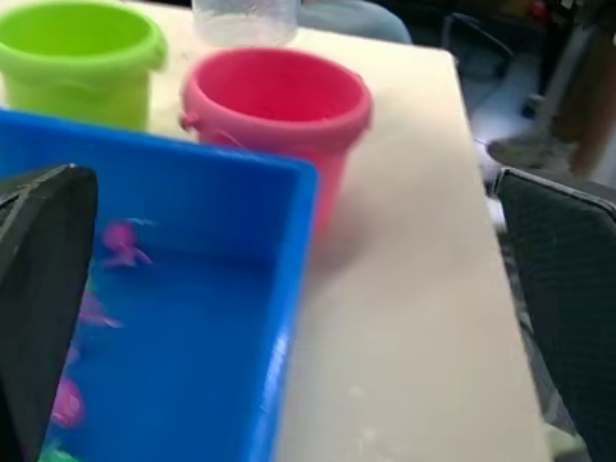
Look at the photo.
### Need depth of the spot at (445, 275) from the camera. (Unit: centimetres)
It's about 38.3 cm away.

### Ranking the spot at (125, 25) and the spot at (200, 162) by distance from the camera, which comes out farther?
The spot at (125, 25).

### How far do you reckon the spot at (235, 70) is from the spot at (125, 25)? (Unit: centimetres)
About 9.3 cm apart.

